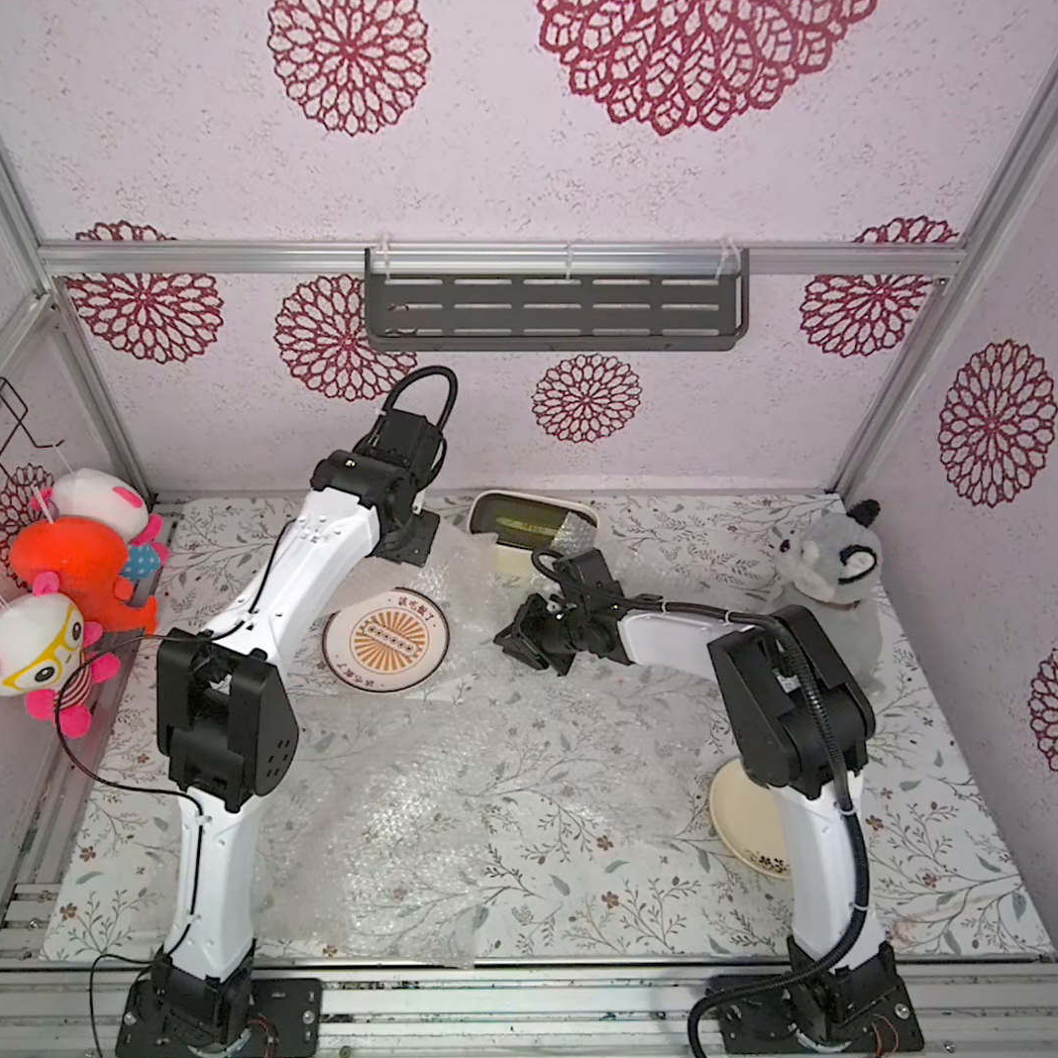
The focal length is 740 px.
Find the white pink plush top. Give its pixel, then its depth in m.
(88, 492), 0.959 m
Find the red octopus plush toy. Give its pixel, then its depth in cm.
(52, 545), 90.8 cm
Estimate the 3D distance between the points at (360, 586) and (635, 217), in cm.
63.0
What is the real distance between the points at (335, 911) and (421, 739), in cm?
22.5
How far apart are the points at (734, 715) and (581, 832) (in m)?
0.340
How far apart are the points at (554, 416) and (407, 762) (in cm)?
58.7
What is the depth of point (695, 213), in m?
0.925
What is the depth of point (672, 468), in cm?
125.9
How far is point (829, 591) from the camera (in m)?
0.912
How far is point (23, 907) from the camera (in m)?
0.845
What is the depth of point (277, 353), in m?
1.075
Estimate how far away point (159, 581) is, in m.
1.131
